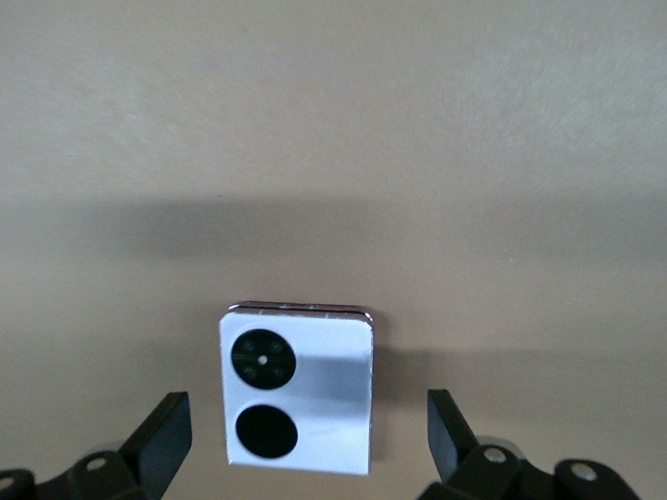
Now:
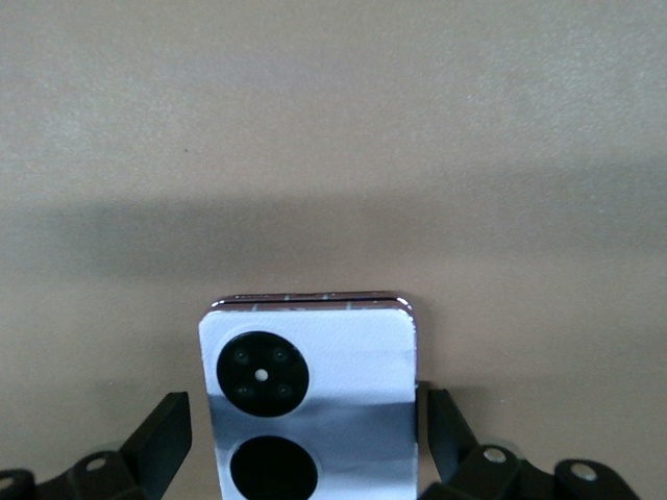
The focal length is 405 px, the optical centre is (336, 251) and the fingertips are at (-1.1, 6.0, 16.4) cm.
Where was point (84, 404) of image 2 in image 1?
[119, 359]
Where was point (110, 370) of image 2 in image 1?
[142, 335]
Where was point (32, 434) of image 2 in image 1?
[78, 378]
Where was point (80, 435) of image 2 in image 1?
[114, 382]
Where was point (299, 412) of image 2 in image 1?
[287, 389]
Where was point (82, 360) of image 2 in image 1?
[121, 326]
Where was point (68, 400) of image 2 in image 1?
[107, 354]
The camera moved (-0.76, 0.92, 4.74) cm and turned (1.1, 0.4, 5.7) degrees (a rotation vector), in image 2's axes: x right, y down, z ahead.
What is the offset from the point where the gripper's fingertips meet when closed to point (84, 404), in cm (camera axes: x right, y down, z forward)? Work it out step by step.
In image 1: (119, 359)
Lens distortion: small
Corrected for the turn = (119, 359) rotated by (-1.1, -0.4, -5.7) degrees = (126, 389)
Disparity in x = 126 - 84 = 42 px
Pixels from centre = 126 - 336 = -210 px
Depth = (focal length · move right - pixels from centre · move ahead) / disparity = (405 · (-0.76) - (-210) · 4.74) / 42 = (-307.8 - (-995.4)) / 42 = 687.6 / 42 = 16.4 cm
Right of the camera = (x - centre x) · depth / focal length = (84 - 336) · 16.4 / 405 = -10.2 cm
Down from the camera = (y - centre y) · depth / focal length = (404 - 251) · 16.4 / 405 = 6.2 cm
From the fingertips = (right, down, depth) - fingertips = (-10.2, 6.2, 16.4) - (-1.1, 6.0, 16.4) = (-9.1, 0.2, 0.0) cm
Would the fingertips close on that exact spot? no
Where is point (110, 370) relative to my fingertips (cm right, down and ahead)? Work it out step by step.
In image 1: (142, 335)
Lens distortion: small
Corrected for the turn = (142, 335) rotated by (-1.1, -0.4, -5.7) degrees = (147, 363)
Disparity in x = 147 - 110 = 37 px
Pixels from centre = 147 - 336 = -189 px
Depth = (focal length · move right - pixels from centre · move ahead) / disparity = (405 · (-0.76) - (-189) · 4.74) / 37 = (-307.8 - (-895.86)) / 37 = 588.06 / 37 = 15.9 cm
Right of the camera = (x - centre x) · depth / focal length = (110 - 336) · 15.9 / 405 = -8.9 cm
Down from the camera = (y - centre y) · depth / focal length = (370 - 251) · 15.9 / 405 = 4.7 cm
From the fingertips = (right, down, depth) - fingertips = (-8.9, 4.7, 15.9) - (-1.1, 6.0, 16.4) = (-7.8, -1.3, -0.5) cm
Would the fingertips close on that exact spot? no
